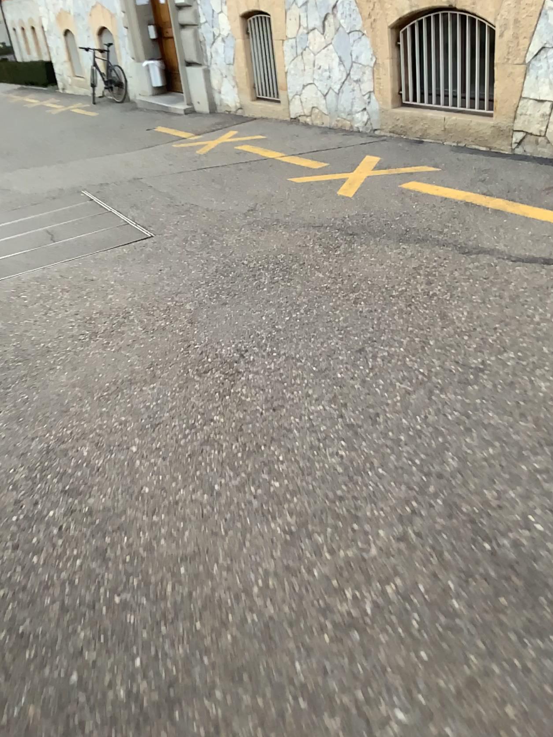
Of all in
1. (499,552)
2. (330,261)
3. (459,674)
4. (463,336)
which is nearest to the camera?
(459,674)

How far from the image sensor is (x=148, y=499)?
2.27 meters

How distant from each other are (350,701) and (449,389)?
1330mm

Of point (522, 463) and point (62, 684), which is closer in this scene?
point (62, 684)

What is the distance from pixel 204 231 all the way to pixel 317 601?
360 cm

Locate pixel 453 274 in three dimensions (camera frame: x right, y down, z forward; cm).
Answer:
(89, -47, 355)

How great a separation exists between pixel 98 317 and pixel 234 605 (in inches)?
94.1

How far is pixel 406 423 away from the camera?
243cm

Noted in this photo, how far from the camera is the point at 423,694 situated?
149 centimetres

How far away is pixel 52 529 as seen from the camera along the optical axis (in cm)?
222

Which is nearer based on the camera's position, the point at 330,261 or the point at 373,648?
the point at 373,648

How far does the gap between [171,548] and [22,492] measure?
0.71 meters

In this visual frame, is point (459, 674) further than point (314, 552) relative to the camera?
No

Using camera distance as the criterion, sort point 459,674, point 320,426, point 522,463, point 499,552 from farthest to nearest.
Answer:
point 320,426
point 522,463
point 499,552
point 459,674

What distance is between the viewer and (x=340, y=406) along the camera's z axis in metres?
2.60

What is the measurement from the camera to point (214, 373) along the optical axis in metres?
3.00

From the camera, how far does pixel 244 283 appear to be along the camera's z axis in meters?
3.93

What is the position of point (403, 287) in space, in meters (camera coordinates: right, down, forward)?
(0.63, -0.40, 3.51)

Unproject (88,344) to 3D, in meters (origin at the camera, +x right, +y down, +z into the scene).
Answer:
(-0.95, -0.13, 3.54)

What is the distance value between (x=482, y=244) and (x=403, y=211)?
907 millimetres

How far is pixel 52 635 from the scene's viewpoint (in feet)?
5.95

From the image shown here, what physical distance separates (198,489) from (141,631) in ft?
1.89

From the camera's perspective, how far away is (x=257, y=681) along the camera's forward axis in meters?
1.59
